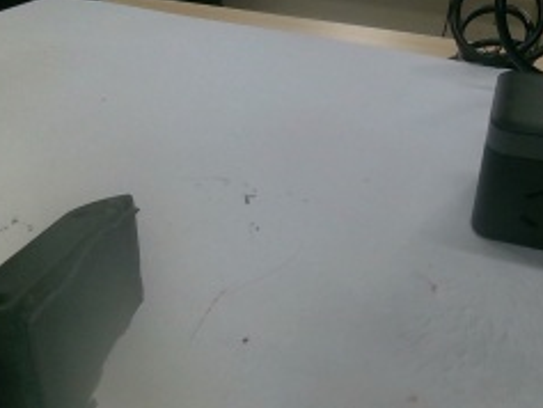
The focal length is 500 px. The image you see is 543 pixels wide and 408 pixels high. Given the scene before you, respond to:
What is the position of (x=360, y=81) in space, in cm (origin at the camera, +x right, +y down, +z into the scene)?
(6.6, -9.0, 35.9)

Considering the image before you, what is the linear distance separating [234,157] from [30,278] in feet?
0.731

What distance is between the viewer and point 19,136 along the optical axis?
0.330 m

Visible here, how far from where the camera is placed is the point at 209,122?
0.324 meters

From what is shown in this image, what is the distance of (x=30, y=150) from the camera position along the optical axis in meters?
0.314

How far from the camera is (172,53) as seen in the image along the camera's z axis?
0.431 metres

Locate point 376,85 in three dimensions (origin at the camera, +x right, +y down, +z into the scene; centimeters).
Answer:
(7.6, -8.5, 35.0)

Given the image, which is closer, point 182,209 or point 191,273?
point 191,273

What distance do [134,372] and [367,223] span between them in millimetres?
118

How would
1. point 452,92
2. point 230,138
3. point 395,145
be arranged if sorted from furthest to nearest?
point 452,92 → point 230,138 → point 395,145

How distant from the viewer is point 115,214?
91mm

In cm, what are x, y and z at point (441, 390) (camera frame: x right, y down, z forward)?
(5.5, 6.1, 16.0)

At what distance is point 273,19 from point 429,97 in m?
0.276

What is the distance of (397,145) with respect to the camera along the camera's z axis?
0.284 meters

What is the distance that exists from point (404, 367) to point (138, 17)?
46.9 centimetres

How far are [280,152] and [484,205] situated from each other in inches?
4.80

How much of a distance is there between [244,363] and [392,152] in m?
0.154

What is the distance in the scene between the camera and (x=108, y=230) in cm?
8.6

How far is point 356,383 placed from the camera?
0.545 feet

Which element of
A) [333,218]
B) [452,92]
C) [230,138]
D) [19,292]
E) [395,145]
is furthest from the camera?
[452,92]

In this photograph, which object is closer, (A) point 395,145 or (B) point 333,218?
(B) point 333,218

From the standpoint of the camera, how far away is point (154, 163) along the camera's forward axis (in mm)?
290
